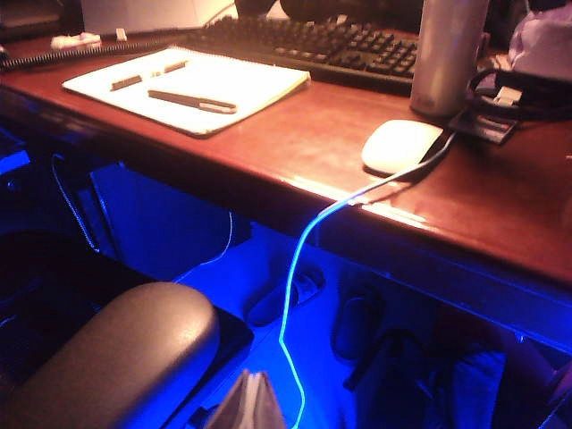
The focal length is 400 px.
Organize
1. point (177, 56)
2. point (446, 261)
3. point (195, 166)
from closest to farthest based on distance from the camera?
point (446, 261) < point (195, 166) < point (177, 56)

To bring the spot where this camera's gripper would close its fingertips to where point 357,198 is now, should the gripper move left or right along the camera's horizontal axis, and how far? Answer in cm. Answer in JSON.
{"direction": "right", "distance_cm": 6.4}

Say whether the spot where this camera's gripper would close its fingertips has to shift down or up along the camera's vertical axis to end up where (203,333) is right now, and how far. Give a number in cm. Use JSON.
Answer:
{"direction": "down", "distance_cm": 5.3}

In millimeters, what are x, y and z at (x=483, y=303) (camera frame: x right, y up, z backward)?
(143, -66, -306)

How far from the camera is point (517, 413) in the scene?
2.348ft

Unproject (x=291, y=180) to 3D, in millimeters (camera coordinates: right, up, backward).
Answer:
(-2, 32, -379)

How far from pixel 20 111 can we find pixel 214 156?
40.1 centimetres

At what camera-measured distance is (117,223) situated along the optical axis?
111.6 centimetres

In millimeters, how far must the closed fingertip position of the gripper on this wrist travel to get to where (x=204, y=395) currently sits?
437

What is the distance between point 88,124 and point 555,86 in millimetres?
589

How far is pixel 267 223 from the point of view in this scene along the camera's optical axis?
1.333 feet

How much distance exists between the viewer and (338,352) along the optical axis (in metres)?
1.131

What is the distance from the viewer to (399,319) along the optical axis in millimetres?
1240

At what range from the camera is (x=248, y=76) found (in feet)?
1.967

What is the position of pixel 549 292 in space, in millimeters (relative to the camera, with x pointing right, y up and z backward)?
(172, -52, -274)

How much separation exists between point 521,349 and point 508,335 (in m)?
0.030

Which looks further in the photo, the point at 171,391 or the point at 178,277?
the point at 178,277

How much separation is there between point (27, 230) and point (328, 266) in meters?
0.918

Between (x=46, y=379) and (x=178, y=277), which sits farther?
(x=178, y=277)

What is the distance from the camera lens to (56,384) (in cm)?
26.5

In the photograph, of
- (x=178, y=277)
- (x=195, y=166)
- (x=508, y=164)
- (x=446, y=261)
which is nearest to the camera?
(x=446, y=261)

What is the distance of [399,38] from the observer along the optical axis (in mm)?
638

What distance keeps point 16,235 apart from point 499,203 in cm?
79.0

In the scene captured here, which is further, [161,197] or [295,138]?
[161,197]

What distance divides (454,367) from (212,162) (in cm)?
56.9

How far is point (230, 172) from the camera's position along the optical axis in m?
0.408

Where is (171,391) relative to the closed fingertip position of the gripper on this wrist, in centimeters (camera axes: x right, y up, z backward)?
(-7.6, -8.4, -18.8)
